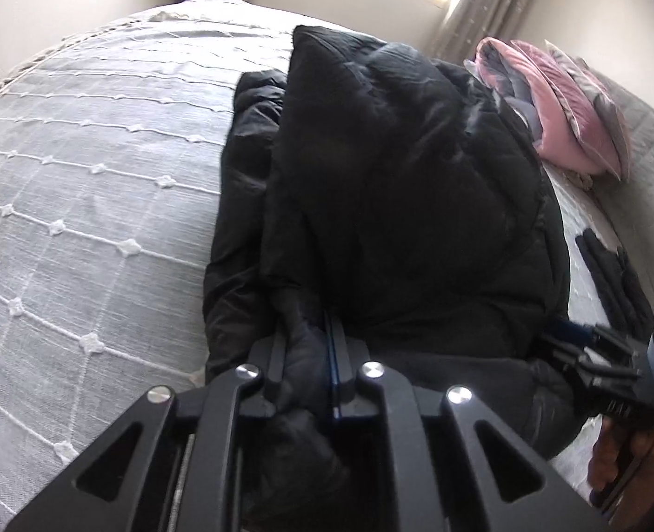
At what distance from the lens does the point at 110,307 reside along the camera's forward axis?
12.9cm

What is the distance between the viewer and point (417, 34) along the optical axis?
70.46 inches

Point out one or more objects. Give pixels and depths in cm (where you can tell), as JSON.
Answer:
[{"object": "black puffer jacket", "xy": [403, 194], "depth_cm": 11.9}, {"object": "grey quilted bed", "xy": [63, 194]}]

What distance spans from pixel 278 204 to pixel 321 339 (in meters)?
0.06

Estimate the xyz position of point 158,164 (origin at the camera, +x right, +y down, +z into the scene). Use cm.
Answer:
(-14.0, -8.4, 19.9)

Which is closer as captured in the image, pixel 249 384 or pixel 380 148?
pixel 249 384

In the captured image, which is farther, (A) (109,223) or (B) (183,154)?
(B) (183,154)

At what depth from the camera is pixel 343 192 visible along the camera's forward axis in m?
0.12

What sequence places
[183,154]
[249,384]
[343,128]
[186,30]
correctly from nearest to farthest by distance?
[249,384], [343,128], [183,154], [186,30]

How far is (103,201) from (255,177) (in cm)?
13.2

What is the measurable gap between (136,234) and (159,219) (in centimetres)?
2.0

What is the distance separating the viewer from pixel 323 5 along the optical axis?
5.447 ft

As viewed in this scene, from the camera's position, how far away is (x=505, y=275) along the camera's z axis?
13.3 centimetres

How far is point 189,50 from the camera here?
38.0 cm

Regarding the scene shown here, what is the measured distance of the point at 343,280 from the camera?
12.6 centimetres

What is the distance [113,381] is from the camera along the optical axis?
10.9 centimetres

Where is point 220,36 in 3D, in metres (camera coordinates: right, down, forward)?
(-0.240, -0.535, 0.476)

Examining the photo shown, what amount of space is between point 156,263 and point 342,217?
117 millimetres
